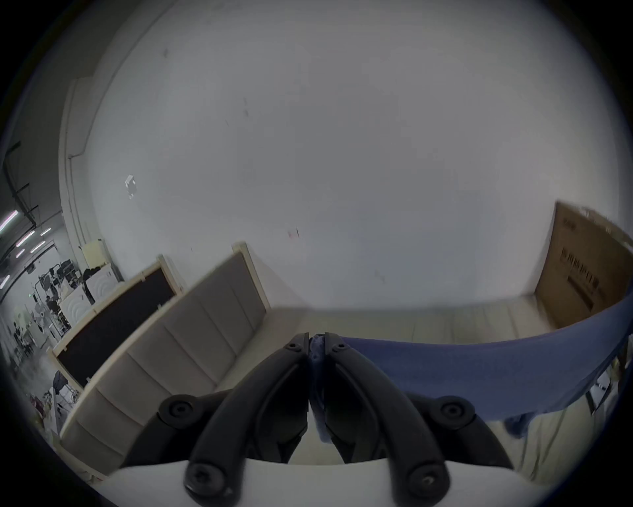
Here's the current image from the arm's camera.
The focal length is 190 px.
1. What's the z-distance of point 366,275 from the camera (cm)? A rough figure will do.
74 centimeters
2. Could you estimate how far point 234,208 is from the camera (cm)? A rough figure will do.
77 centimeters
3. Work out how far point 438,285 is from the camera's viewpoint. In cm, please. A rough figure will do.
67 centimeters
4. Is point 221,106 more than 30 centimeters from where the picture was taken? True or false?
true
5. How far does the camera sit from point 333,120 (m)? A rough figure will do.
0.51 meters
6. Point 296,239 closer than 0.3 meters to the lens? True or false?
false
